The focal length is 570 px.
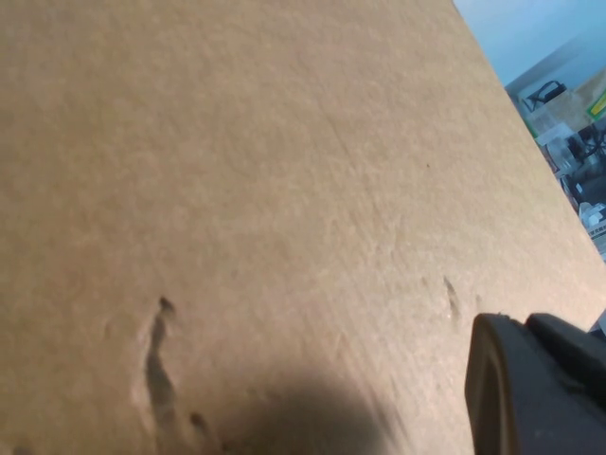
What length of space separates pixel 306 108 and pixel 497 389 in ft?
0.333

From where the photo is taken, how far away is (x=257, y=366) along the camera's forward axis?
0.114 metres

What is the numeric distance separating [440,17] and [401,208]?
0.142 m

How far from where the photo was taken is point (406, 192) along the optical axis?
0.180 metres

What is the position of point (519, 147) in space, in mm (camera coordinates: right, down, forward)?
(101, -40, 263)

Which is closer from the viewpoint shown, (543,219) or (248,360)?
(248,360)

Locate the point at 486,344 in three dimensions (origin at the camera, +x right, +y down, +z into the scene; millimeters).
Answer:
(34, 20, 104)

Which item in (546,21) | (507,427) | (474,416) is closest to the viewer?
(507,427)

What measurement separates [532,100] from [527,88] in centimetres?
9.9

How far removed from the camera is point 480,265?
0.619 feet

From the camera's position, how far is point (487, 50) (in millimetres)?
908

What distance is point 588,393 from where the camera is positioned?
84 mm

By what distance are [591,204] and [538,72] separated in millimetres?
329

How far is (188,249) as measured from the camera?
0.117 meters

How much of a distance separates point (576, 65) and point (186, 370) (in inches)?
53.87

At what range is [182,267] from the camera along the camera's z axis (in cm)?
11.4

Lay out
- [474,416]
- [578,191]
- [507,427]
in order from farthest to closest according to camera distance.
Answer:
[578,191] → [474,416] → [507,427]

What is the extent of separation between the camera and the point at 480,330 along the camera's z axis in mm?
110

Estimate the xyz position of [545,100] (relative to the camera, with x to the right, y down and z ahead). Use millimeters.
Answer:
(611, -331, 1421)

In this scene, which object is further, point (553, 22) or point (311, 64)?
point (553, 22)

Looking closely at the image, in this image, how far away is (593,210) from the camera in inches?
50.99

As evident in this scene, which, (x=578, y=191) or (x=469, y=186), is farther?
(x=578, y=191)

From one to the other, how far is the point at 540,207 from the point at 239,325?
0.176 metres
